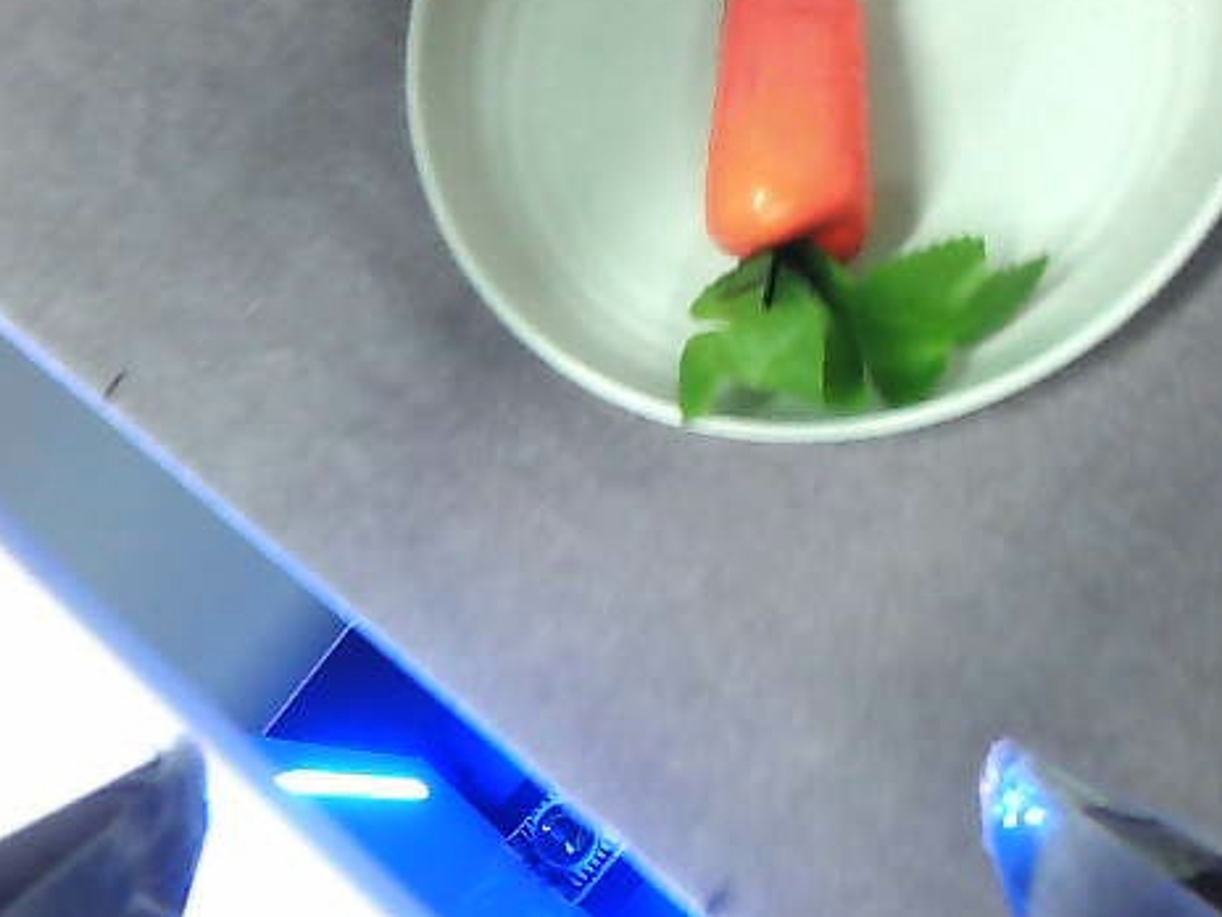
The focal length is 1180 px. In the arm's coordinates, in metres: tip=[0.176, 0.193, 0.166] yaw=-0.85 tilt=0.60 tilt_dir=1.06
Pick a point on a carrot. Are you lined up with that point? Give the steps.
Carrot: at (788, 117)
Spot straight below the gripper: (739, 776)
Gap right in the picture ≈ 0.016 m
Gap up in the picture ≈ 0.141 m
Picture right, in the arm's axes = (cos(yaw), sin(yaw)) = (cos(-0.85), sin(-0.85)) = (0.660, -0.751)
Picture up, in the arm's axes = (-sin(yaw), cos(yaw)) = (0.751, 0.660)
Move = gap right × picture right + gap up × picture up = 0.016 × (0.660, -0.751) + 0.141 × (0.751, 0.660) = (0.116, 0.081) m
Target = tip + move = (0.176, 0.193) + (0.116, 0.081) = (0.292, 0.274) m
Length of the move = √(0.116² + 0.081²) = 0.141 m
Lined up (within 0.02 m)? 0.141 ≥ 0.02, so no
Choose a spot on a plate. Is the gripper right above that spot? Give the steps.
Plate: at (1070, 69)
Spot straight below the gripper: (739, 776)
Gap right in the picture ≈ 0.080 m
Gap up in the picture ≈ 0.164 m
Picture right, in the arm's axes = (cos(yaw), sin(yaw)) = (cos(-0.85), sin(-0.85)) = (0.660, -0.751)
Picture up, in the arm's axes = (-sin(yaw), cos(yaw)) = (0.751, 0.660)
Move = gap right × picture right + gap up × picture up = 0.080 × (0.660, -0.751) + 0.164 × (0.751, 0.660) = (0.176, 0.048) m
Target = tip + move = (0.176, 0.193) + (0.176, 0.048) = (0.352, 0.241) m
Length of the move = √(0.176² + 0.048²) = 0.182 m
Lined up (within 0.02 m)? 0.182 ≥ 0.02, so no
